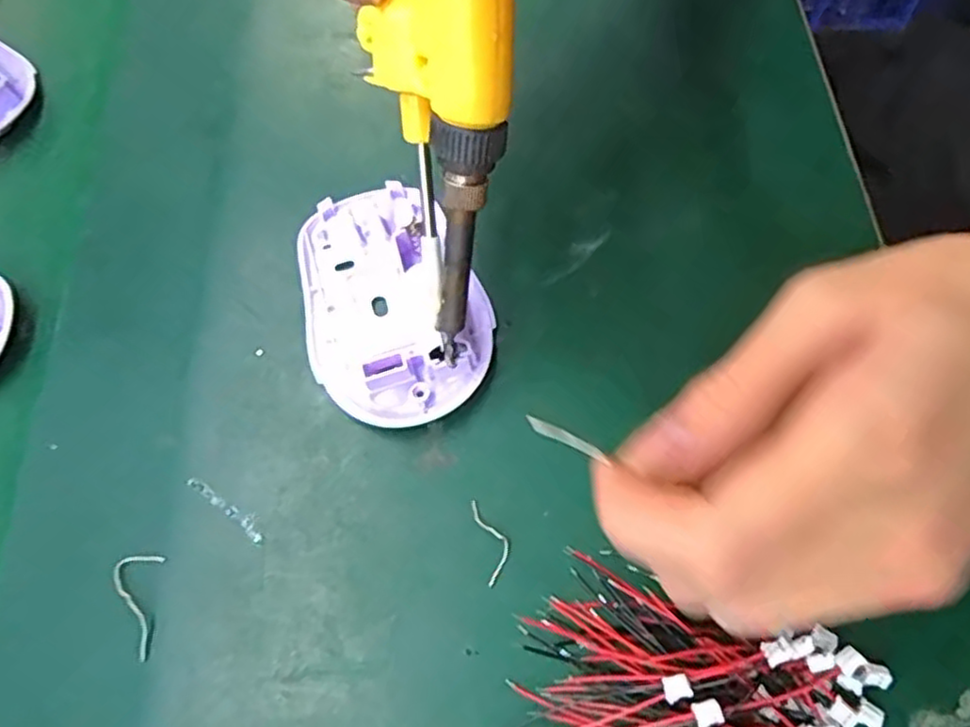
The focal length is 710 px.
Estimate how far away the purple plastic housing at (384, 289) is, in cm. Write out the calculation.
Edge pixels: (396, 180), (396, 429)
True span: about 8.8 cm
Span in the image = 429 - 180 = 249 px
Distance from the camera = focal length * true span / span in the image = 710 * 8.8 / 249 = 25.1 cm
